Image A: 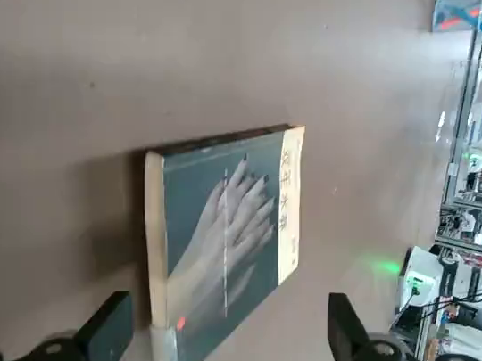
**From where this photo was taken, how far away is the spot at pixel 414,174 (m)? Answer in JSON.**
{"value_m": 0.980}

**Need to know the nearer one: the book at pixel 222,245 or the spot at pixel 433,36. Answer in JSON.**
{"value": "book at pixel 222,245"}

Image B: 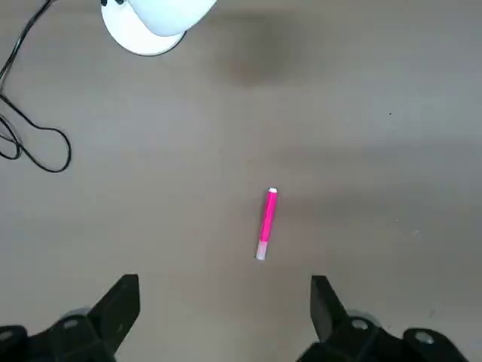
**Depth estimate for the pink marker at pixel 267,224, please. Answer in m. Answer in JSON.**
{"value_m": 0.521}

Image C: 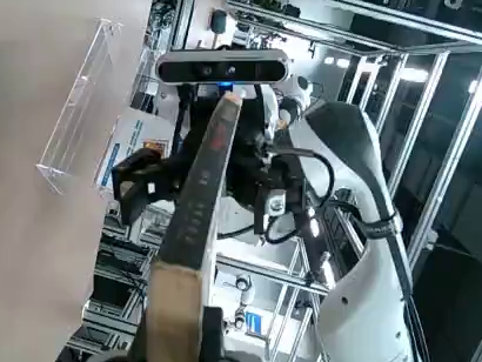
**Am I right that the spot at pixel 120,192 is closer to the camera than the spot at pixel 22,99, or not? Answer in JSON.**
{"value": true}

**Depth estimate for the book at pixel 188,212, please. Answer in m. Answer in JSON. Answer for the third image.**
{"value_m": 0.134}

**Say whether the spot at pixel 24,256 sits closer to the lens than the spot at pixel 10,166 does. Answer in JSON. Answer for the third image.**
{"value": false}

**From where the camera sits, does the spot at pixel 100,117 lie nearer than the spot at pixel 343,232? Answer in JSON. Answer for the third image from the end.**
{"value": true}

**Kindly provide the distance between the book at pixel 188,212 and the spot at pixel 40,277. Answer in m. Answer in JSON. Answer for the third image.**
{"value_m": 0.882}

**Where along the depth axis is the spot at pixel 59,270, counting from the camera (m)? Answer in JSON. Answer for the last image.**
{"value_m": 1.007}

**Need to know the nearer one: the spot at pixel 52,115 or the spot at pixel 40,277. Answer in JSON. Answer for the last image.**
{"value": "spot at pixel 52,115"}

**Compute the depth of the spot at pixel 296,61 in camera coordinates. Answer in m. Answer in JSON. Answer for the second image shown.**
{"value_m": 0.489}

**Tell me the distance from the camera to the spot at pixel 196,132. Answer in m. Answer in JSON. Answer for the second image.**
{"value_m": 0.505}

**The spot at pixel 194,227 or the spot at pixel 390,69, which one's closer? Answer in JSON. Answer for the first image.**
{"value": "spot at pixel 194,227"}

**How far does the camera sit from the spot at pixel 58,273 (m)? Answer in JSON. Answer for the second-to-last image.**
{"value_m": 0.542}

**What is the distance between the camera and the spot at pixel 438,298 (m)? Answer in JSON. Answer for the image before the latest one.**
{"value_m": 0.560}

